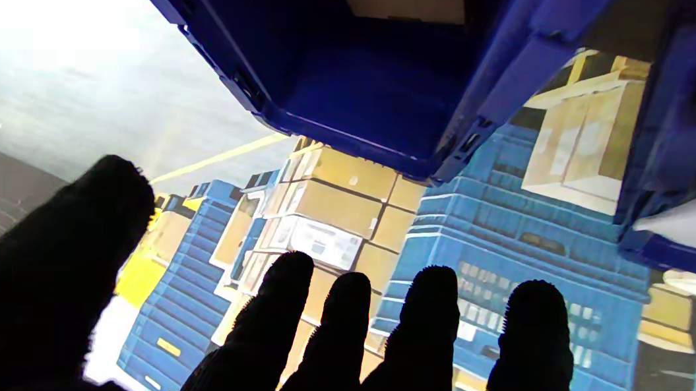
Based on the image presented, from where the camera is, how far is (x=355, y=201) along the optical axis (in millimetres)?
378

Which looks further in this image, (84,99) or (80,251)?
(84,99)

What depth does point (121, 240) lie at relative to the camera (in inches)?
2.71

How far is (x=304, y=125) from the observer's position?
370mm

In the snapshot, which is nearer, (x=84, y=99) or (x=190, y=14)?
(x=190, y=14)

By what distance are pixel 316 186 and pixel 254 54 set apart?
15.1 cm

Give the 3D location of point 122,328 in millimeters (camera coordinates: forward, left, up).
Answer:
(388, 262, -155)

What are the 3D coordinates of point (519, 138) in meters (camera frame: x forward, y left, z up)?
(0.373, -0.166, 0.056)

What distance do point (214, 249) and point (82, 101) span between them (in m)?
0.325

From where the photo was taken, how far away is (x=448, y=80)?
35.6cm

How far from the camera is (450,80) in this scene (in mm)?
356

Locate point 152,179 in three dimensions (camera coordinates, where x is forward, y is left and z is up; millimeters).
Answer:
(442, 252, 21)

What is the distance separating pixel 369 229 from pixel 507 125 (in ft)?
0.565

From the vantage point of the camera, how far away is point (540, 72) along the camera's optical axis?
0.458ft

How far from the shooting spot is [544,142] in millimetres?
369

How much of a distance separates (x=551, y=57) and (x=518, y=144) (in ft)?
0.850

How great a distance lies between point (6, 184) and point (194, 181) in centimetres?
33.1

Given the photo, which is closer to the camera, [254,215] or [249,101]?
[249,101]

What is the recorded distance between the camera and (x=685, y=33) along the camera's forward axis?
0.412 feet

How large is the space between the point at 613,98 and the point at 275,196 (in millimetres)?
347

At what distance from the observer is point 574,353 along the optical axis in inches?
11.87

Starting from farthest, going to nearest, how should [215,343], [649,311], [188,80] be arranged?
[188,80] > [215,343] > [649,311]

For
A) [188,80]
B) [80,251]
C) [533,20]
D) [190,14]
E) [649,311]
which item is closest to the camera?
[80,251]
